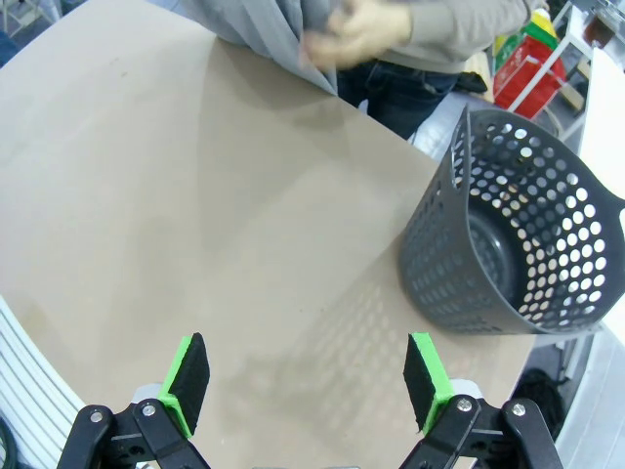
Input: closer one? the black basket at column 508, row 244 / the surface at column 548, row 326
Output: surface at column 548, row 326
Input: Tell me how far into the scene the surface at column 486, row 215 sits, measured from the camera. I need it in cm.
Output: 48.7
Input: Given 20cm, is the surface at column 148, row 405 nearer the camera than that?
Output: Yes
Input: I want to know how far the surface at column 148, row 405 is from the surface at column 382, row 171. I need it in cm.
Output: 47.8
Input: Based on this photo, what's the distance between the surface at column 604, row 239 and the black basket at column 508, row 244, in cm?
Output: 16.8
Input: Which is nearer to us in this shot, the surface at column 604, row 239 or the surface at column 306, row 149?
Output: surface at column 604, row 239
